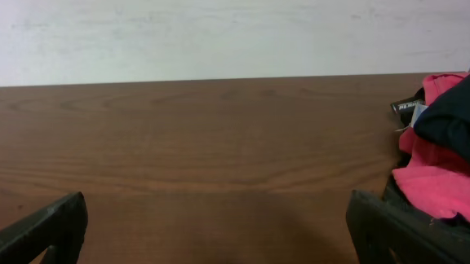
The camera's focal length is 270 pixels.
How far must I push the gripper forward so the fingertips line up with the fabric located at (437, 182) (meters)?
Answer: Approximately 0.154 meters
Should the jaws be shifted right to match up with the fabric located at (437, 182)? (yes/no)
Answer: Yes
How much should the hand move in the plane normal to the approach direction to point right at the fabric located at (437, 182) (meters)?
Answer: 0.235 meters to the right; 0.108 meters down
